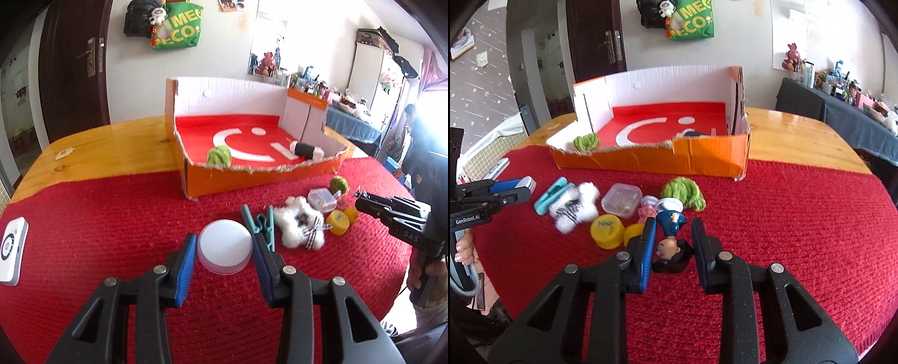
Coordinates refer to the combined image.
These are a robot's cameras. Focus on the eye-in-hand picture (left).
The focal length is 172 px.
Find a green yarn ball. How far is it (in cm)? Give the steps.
Pixel: (219, 155)
Edges: (207, 155), (231, 156)
Apparent span = √((231 - 207)² + (156 - 155)²) = 24 px
Physical span ≈ 2.9 cm
Depth = focal length × physical span / apparent span = 172 × 2.9 / 24 = 20.8 cm
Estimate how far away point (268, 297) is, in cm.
6.9
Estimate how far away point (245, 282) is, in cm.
12.4
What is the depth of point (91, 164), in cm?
22.3
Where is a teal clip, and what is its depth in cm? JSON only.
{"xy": [262, 224], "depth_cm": 15.8}
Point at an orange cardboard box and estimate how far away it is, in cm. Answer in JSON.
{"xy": [252, 181], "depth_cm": 19.1}
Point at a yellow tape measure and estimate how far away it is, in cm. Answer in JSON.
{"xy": [339, 223], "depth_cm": 16.3}
